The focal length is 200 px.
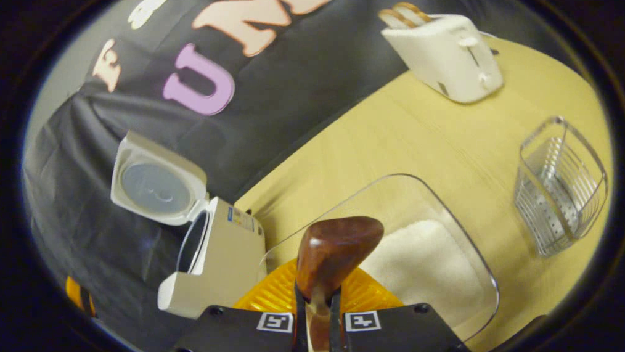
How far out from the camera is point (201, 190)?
0.402 m

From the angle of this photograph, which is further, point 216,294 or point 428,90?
point 428,90

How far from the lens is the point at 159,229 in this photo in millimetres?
771

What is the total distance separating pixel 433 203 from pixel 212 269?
0.351m

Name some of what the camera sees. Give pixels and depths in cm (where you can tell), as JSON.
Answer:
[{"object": "white toaster", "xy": [448, 57], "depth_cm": 18.8}, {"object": "wire chopstick holder", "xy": [561, 193]}, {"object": "wooden spoon", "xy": [336, 251], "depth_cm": 7.1}, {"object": "cooker", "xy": [219, 260], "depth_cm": 28.3}, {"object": "wooden table", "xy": [416, 131], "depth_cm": 32.7}]

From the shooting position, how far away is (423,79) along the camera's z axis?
36.1 centimetres

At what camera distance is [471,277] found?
5.16 inches

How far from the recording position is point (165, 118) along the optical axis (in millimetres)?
659

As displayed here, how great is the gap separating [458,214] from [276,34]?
2.266 ft

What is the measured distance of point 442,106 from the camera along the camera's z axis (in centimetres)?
30.4

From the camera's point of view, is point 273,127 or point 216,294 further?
point 273,127

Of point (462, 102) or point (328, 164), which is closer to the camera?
point (462, 102)

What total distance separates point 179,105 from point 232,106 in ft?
0.815

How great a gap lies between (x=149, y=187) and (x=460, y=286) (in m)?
0.604

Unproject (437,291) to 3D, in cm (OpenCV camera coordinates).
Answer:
(13.6, 14.5, 15.0)

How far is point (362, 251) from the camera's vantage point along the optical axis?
0.072m

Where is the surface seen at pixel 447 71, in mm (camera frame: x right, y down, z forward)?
(210, -188, 217)

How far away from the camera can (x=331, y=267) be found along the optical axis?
7.5cm
